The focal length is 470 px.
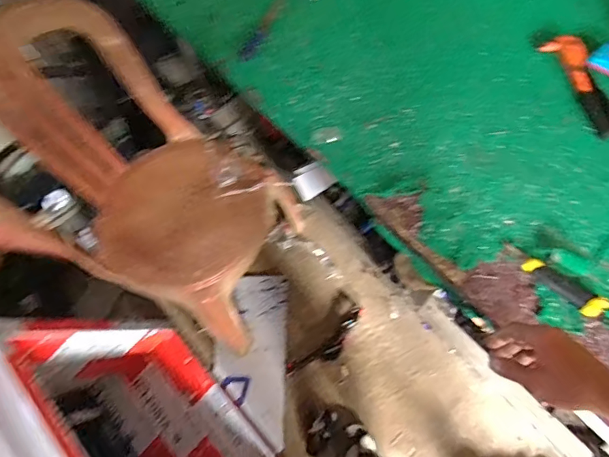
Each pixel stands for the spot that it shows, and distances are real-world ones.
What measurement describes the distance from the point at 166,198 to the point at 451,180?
0.653 meters

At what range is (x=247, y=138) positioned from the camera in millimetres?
1482

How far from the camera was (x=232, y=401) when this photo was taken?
130.2 cm

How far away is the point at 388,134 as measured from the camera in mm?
847

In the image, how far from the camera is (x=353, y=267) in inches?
56.43

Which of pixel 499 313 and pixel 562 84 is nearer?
pixel 499 313

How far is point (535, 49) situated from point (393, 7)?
0.324 metres

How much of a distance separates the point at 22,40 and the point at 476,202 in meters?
0.849

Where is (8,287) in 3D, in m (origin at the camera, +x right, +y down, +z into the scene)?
(-0.817, 0.154, 1.435)

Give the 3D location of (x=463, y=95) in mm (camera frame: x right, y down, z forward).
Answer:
(318, -266, 877)

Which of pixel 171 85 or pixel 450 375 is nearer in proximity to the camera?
pixel 450 375

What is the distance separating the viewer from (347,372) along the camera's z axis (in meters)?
1.344

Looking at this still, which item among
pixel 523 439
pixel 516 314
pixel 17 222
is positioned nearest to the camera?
pixel 516 314

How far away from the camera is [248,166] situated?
1.114 meters

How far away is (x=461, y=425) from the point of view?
1.258 metres

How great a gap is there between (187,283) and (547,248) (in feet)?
2.345

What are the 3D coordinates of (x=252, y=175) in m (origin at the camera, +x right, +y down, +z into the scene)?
(-0.118, -0.130, 1.113)

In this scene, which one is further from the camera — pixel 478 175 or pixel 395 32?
pixel 395 32

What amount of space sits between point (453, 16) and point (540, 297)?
0.620 meters

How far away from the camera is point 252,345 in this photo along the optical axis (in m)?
1.368

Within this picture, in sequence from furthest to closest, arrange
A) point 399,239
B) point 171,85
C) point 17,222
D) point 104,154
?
point 171,85 > point 104,154 > point 17,222 > point 399,239

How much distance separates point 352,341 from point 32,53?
3.770 feet

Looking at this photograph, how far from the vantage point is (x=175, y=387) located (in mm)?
1316
